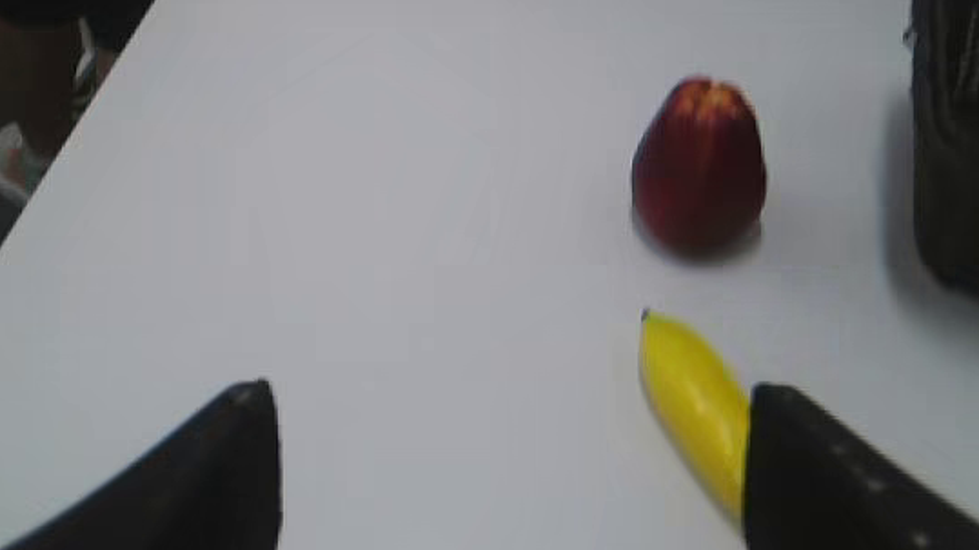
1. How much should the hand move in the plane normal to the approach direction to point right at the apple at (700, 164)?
9.8 centimetres to the right, then 6.3 centimetres down
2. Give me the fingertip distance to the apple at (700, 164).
34.0 centimetres
